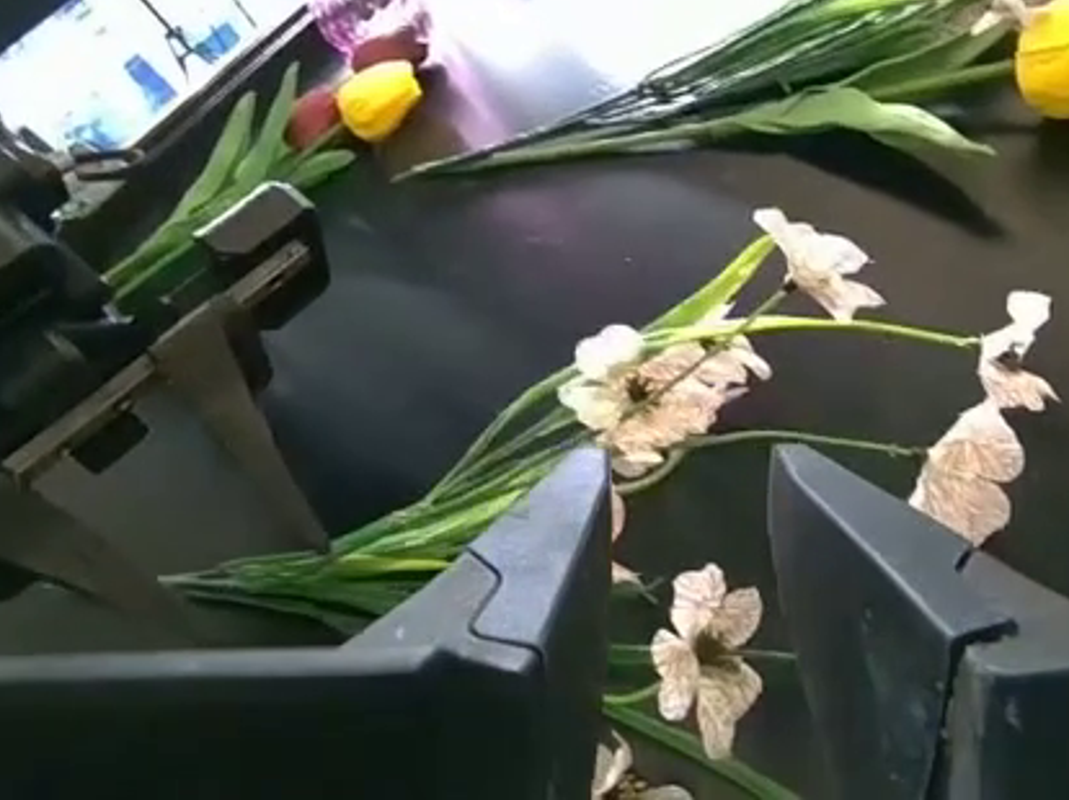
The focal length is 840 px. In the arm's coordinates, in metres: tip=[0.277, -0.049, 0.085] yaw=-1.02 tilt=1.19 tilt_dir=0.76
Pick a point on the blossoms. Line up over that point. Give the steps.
Blossoms: at (651, 390)
Going straight down, the gripper lands at: (900, 724)
Offset right in the image ≈ -0.038 m
Offset up in the image ≈ 0.079 m
Image right, in the arm's axes = (cos(yaw), sin(yaw)) = (cos(-1.02), sin(-1.02)) = (0.523, -0.852)
Image up, in the arm's axes = (-sin(yaw), cos(yaw)) = (0.852, 0.523)
Move = offset right × image right + offset up × image up = -0.038 × (0.523, -0.852) + 0.079 × (0.852, 0.523) = (0.047, 0.074) m
Target = tip + move = (0.277, -0.049) + (0.047, 0.074) = (0.324, 0.025) m
Distance to move = √(0.047² + 0.074²) = 0.088 m
Lined up before moving (within 0.02 m)? 0.088 ≥ 0.02, so no
